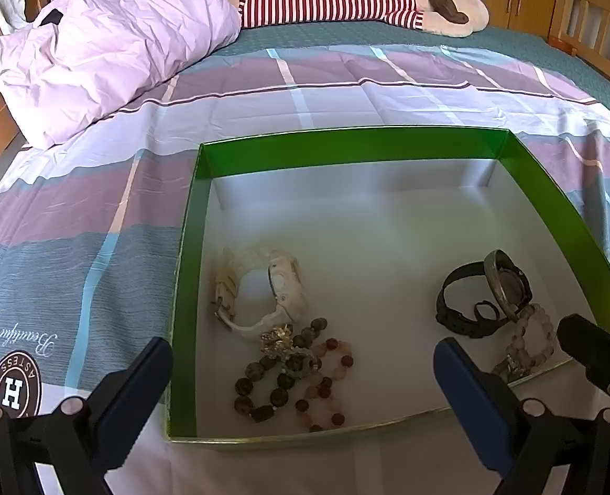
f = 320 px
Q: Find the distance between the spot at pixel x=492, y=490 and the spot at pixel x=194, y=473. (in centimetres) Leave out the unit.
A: 18.6
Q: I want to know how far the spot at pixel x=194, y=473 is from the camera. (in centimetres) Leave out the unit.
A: 15.1
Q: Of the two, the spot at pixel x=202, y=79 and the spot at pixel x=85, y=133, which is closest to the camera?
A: spot at pixel x=85, y=133
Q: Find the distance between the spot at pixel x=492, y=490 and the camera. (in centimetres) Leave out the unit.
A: 13.3
